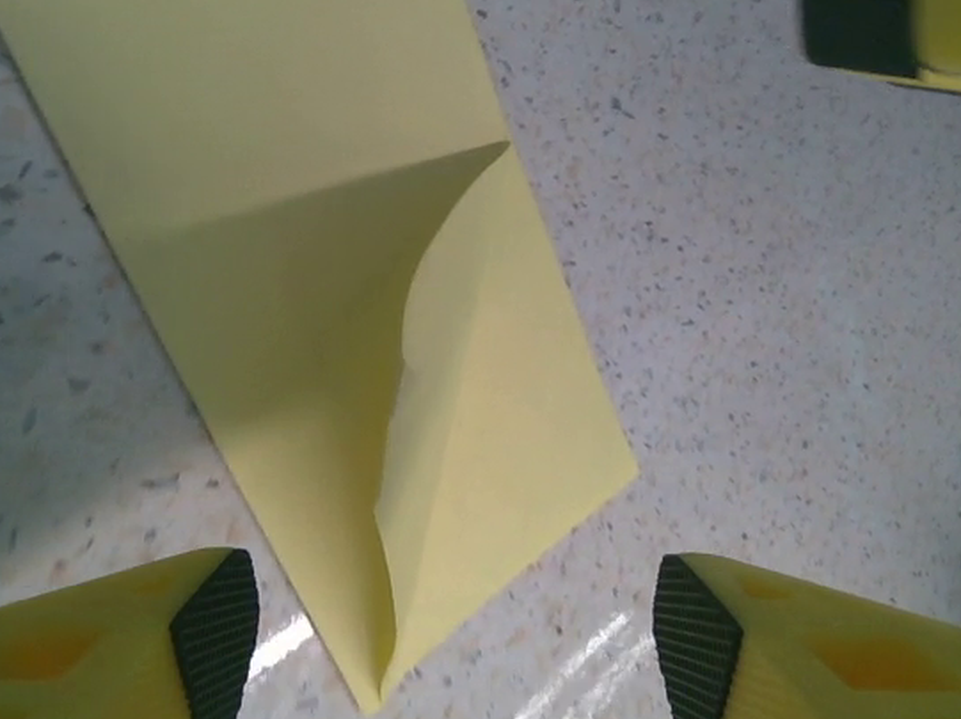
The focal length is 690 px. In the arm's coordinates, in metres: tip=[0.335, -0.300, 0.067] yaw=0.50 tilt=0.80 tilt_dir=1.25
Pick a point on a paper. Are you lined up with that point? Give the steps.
Paper: pixel (258, 80)
Spot straight below the gripper: (292, 509)
Gap right in the image ≈ -0.009 m
Gap up in the image ≈ 0.084 m
Image right, in the arm's axes = (cos(yaw), sin(yaw)) = (cos(0.50), sin(0.50)) = (0.878, 0.479)
Image up, in the arm's axes = (-sin(yaw), cos(yaw)) = (-0.479, 0.878)
Move = gap right · image right + gap up · image up = -0.009 · (0.878, 0.479) + 0.084 · (-0.479, 0.878) = (-0.048, 0.069) m
Goal = tip + move = (0.335, -0.300) + (-0.048, 0.069) = (0.287, -0.231) m
Length of the move = √((-0.048)² + 0.069²) = 0.084 m
Lined up (within 0.02 m)? 0.084 ≥ 0.02, so no
